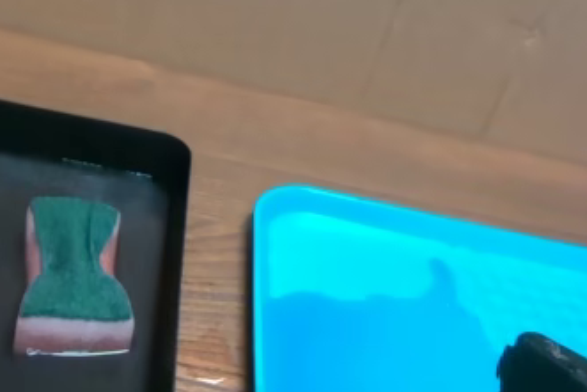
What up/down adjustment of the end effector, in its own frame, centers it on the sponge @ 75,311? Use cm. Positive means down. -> 11.3
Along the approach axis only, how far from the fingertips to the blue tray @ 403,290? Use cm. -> 23.6
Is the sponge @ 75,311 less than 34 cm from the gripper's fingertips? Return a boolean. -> true
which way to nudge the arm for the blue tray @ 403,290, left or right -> right
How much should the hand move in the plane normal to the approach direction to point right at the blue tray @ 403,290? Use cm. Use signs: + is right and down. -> (11.8, 17.8)
